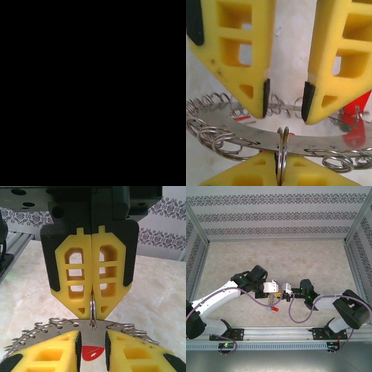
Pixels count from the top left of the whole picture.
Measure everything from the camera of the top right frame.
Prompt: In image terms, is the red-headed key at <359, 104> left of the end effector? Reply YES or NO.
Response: NO

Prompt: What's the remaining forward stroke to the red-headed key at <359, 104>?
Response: 4.6 in

